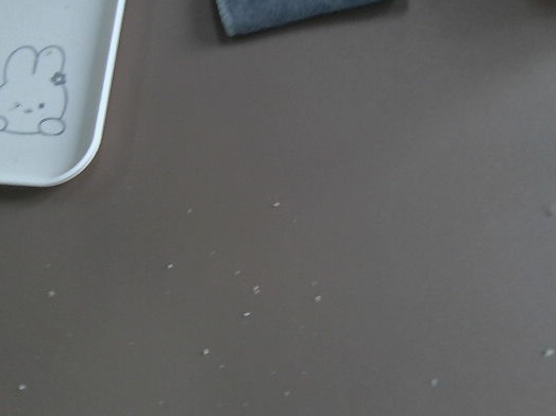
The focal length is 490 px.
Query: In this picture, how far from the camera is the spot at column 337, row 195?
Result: 11.6 inches.
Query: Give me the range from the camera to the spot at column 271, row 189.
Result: 11.8 inches.
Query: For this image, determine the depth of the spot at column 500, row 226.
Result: 11.2 inches.
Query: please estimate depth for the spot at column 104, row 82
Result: 12.3 inches.
